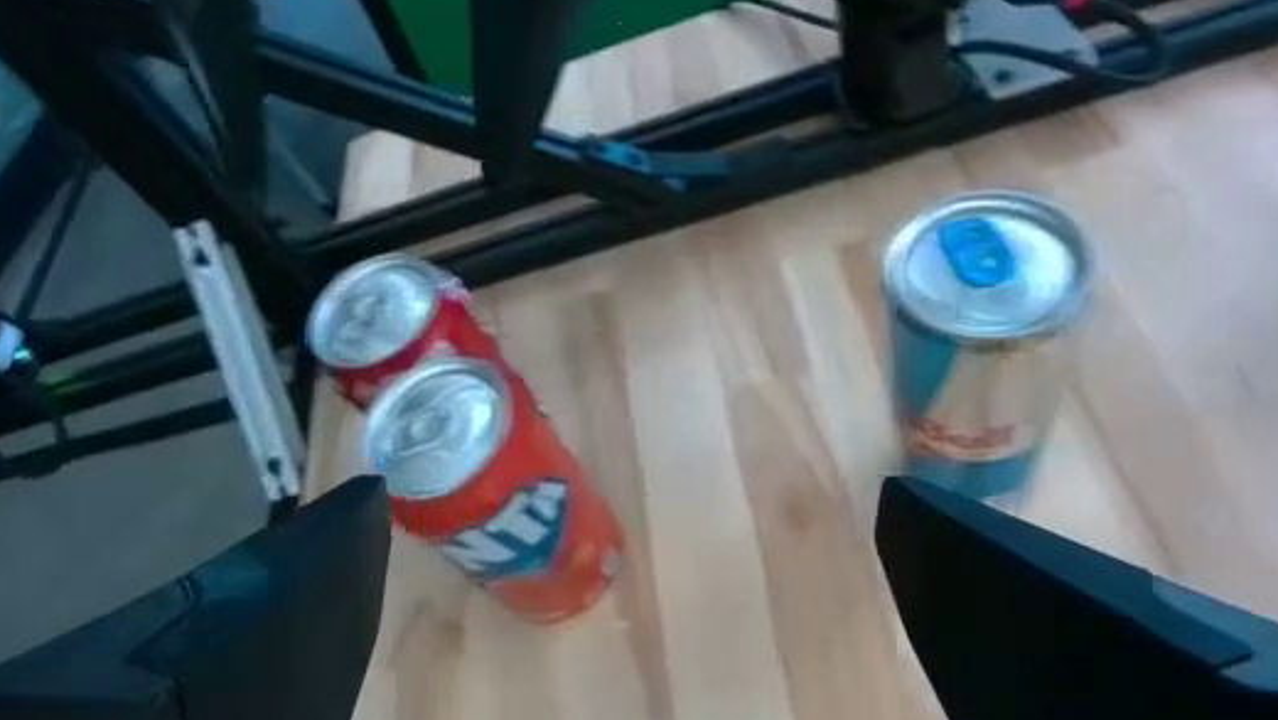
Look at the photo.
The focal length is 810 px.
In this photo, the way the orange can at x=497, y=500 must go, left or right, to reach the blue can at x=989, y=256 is right.
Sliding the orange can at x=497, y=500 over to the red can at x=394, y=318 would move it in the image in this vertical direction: up.
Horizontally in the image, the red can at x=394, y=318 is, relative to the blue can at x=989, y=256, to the left.
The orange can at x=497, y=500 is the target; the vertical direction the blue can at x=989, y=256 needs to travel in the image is down.
